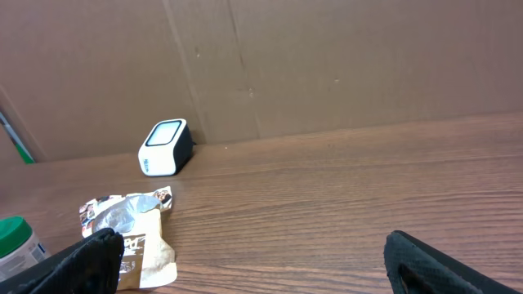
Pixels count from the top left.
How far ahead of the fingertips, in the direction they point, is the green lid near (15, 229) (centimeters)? Still 19.5 cm.
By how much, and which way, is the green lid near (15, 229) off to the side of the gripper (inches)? 12.7 in left.
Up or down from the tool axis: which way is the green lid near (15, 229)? It's down.
